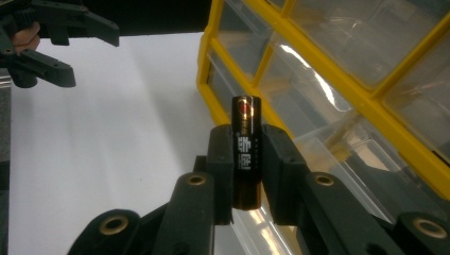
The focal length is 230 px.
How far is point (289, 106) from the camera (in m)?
0.263
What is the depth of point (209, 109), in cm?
41.9
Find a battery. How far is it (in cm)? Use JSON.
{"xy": [245, 108], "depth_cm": 9.4}
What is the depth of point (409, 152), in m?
0.157
